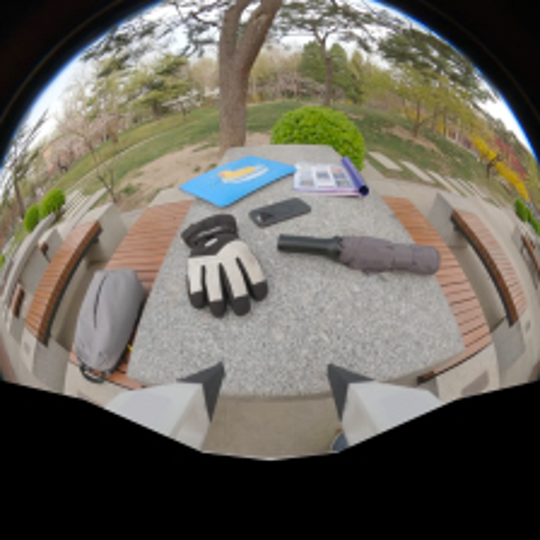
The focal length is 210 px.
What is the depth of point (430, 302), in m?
0.310
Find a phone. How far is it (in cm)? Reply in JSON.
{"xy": [266, 215], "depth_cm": 50.6}
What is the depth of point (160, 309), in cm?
34.0
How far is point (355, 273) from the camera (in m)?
0.372
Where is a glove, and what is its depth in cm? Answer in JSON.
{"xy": [222, 268], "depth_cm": 34.3}
